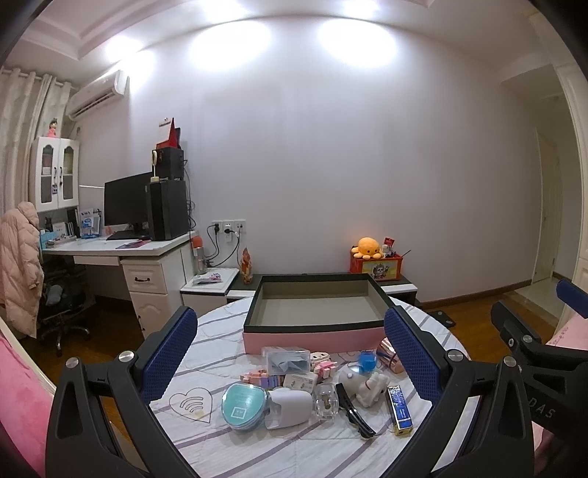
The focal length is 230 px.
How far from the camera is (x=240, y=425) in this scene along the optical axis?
0.188 meters

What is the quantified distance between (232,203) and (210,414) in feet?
4.675

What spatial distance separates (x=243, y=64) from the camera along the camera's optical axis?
4.284 ft

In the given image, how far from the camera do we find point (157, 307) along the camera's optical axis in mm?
1116

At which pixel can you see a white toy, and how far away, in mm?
(369, 386), 231 mm

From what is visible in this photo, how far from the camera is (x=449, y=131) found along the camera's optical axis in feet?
4.495

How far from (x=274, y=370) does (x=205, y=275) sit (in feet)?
4.348

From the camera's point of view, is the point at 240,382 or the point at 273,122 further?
the point at 273,122

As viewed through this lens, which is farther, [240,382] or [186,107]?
[186,107]

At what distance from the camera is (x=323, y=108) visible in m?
1.381

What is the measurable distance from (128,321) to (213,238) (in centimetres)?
111.4

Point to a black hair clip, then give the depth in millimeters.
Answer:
[352,411], 216 millimeters

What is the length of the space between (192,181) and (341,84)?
4.282 feet

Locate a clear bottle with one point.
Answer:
(326, 401)

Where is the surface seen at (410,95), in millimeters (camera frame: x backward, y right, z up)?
(-1327, 971, 1162)

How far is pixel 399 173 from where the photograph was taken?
1463mm

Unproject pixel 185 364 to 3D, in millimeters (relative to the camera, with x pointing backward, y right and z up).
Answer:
(-309, -172, -203)

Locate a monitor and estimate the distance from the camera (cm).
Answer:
(126, 206), 136.0 cm

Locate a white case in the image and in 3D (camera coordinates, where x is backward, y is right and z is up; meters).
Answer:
(290, 406), at (-0.209, 0.002, -0.187)

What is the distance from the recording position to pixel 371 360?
0.255 meters

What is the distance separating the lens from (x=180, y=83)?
4.369 feet

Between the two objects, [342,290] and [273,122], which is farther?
[273,122]

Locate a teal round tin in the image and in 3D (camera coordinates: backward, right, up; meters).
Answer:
(243, 404), at (-0.217, -0.054, -0.195)
